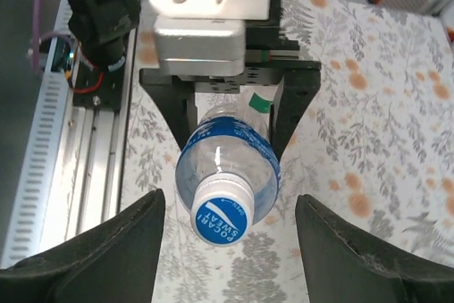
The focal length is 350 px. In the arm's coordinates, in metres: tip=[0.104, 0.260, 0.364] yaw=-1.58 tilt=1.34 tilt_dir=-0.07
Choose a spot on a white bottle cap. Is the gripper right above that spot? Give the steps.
White bottle cap: at (223, 202)
Spot straight below the gripper: (223, 210)
Error right in the picture ≈ 0.001 m
Error up in the picture ≈ 0.004 m
Picture right, in the arm's axes = (cos(yaw), sin(yaw)) = (cos(-1.58), sin(-1.58)) = (-0.009, -1.000)
Picture up, in the arm's axes = (-sin(yaw), cos(yaw)) = (1.000, -0.009)
Move = error right × picture right + error up × picture up = 0.001 × (-0.009, -1.000) + 0.004 × (1.000, -0.009) = (0.004, -0.001) m
New position = tip + move = (0.104, 0.260) + (0.004, -0.001) = (0.108, 0.259) m
Distance to move = √(0.004² + (-0.001)²) = 0.004 m
Lined up (within 0.02 m)? 0.004 < 0.02, so yes
